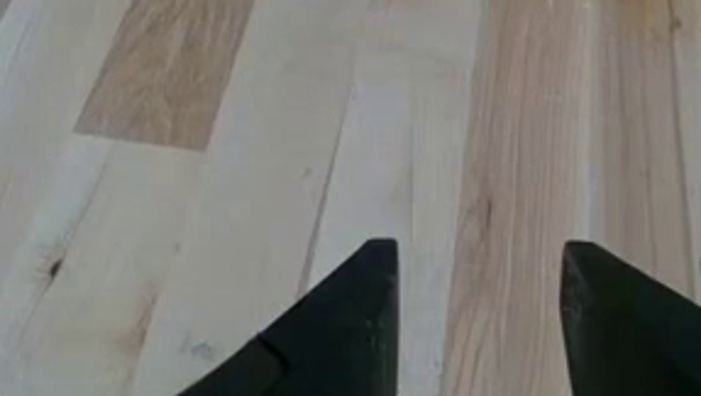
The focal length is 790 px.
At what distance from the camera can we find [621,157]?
0.898 feet

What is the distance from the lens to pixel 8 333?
24.2 cm

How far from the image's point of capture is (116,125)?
0.278m

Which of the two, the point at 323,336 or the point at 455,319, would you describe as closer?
the point at 323,336

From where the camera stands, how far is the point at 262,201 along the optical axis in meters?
0.264

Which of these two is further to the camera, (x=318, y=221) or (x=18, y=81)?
(x=18, y=81)

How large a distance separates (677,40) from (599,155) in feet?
0.222

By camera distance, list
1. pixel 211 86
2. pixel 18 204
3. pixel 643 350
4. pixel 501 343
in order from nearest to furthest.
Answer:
pixel 643 350
pixel 501 343
pixel 18 204
pixel 211 86

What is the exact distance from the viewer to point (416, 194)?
0.266 metres

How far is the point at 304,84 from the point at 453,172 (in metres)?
0.063

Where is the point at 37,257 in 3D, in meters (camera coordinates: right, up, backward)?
(-0.096, -0.018, -0.254)

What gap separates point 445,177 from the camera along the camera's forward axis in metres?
0.269

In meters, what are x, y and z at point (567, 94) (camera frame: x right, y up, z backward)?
(0.081, 0.038, -0.287)

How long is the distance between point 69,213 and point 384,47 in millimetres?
124

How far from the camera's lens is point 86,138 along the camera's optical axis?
0.276 metres

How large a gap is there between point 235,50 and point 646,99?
0.503ft

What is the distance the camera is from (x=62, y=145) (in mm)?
274

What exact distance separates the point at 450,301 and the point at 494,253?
0.074 feet

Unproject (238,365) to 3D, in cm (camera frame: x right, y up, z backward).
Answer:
(-1.0, -1.5, -7.2)

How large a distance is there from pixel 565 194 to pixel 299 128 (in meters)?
0.094

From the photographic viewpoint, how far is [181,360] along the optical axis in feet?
0.782

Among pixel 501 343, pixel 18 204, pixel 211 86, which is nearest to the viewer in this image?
pixel 501 343

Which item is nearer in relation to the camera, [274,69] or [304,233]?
[304,233]
